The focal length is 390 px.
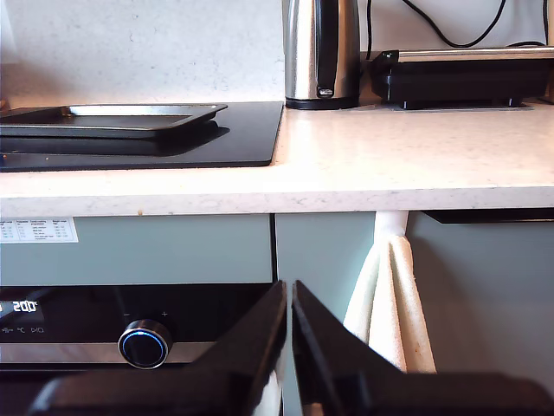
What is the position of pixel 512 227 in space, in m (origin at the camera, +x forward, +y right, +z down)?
(0.355, 0.206, 0.018)

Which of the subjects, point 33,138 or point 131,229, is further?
point 33,138

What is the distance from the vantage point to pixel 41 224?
0.338m

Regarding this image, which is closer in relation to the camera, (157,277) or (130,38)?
(157,277)

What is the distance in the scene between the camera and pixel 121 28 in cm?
99.6

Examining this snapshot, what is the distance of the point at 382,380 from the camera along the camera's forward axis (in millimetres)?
57

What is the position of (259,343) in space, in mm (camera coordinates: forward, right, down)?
(89, -5, 31)

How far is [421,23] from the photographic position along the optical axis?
3.177ft

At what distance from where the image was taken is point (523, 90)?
2.393ft

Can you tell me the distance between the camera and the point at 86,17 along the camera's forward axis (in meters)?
0.988

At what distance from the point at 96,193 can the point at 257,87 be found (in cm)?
78.6

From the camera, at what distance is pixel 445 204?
0.333 meters

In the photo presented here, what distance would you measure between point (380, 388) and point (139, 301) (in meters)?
0.365

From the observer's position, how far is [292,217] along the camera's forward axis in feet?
1.124

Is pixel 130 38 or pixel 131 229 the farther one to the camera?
pixel 130 38

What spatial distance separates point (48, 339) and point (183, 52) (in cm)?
81.7

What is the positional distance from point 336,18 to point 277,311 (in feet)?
2.664
